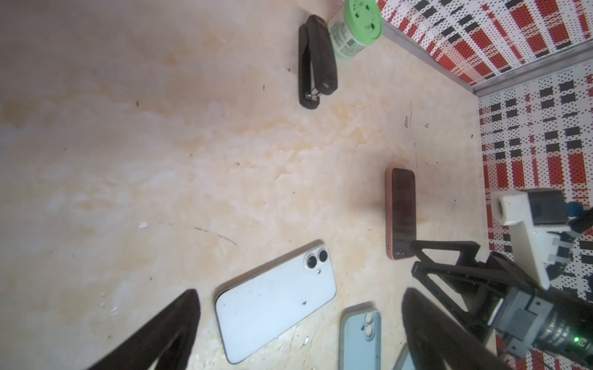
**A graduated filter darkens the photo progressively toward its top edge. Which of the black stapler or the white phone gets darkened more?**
the black stapler

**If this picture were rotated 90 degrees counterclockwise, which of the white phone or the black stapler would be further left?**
the black stapler

